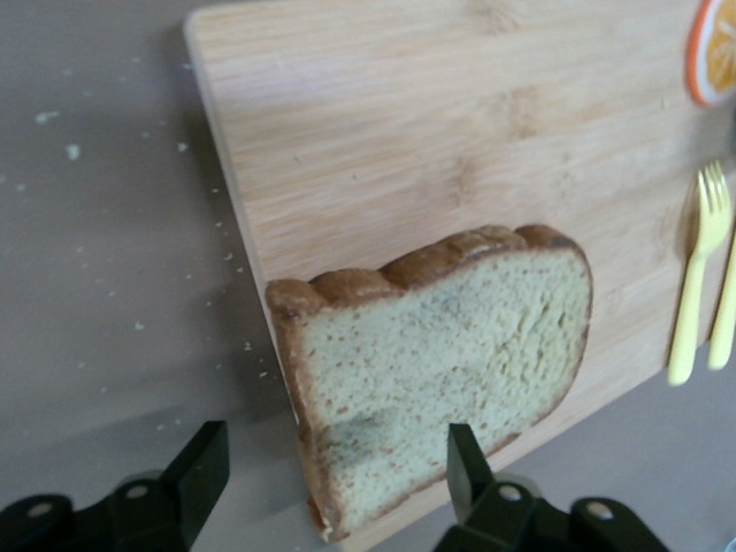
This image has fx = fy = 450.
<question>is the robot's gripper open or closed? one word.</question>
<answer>open</answer>
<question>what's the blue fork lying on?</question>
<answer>the fork is actually yellow, and it's lying on the wooden board with its handle sticking out past the edge.</answer>
<question>From this vantage point, how far off is the pale wooden cutting board at [461, 137]? [mm]</question>
<answer>That's 159 millimetres.</answer>
<question>What distance is there between pixel [268, 487] and the pale wooden cutting board at [461, 137]? [mm]</question>
<answer>roughly 167 millimetres</answer>
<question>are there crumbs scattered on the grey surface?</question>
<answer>yes, there are small pale crumbs scattered across it.</answer>
<question>From this vantage point, how far off is pixel [247, 534]? [mm]</question>
<answer>Around 201 millimetres.</answer>
<question>Need the closer of pixel [520, 212] and pixel [267, 48] to the camera.</question>
<answer>I'd say pixel [267, 48].</answer>
